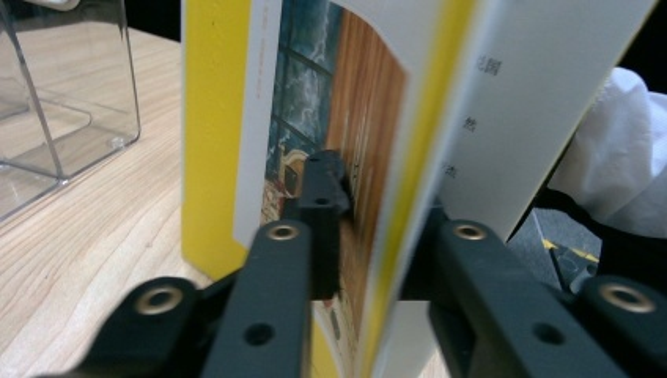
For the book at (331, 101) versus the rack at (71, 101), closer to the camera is the book.
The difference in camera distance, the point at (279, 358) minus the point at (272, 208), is -4.3 in.
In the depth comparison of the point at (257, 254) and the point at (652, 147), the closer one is the point at (257, 254).
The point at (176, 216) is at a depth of 9.1 in.
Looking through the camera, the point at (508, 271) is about 2.5 in away.
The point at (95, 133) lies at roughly 10.4 in from the camera.
